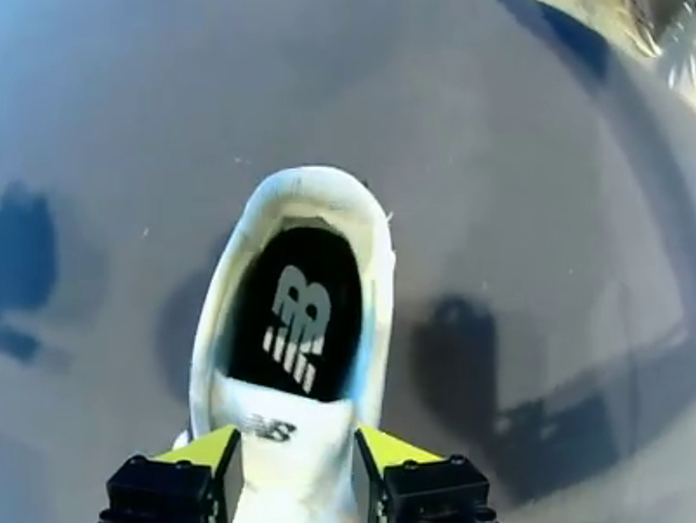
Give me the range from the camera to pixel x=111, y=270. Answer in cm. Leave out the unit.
21
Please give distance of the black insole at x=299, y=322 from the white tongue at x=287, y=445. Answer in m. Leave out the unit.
0.07
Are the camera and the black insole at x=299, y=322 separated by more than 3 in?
Yes.
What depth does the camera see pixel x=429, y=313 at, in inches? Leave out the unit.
9
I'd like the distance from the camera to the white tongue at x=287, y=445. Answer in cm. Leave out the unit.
12
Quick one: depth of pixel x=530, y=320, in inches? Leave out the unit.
9
